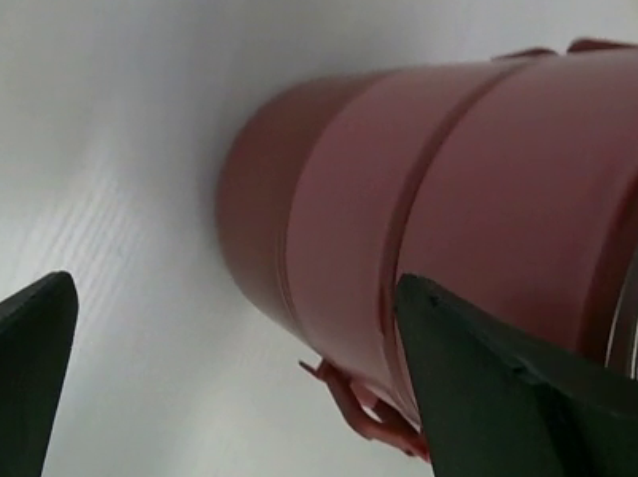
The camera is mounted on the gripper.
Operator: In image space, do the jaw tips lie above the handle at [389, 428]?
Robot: Yes.
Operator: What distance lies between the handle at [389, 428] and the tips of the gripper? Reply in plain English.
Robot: 11.5 cm.
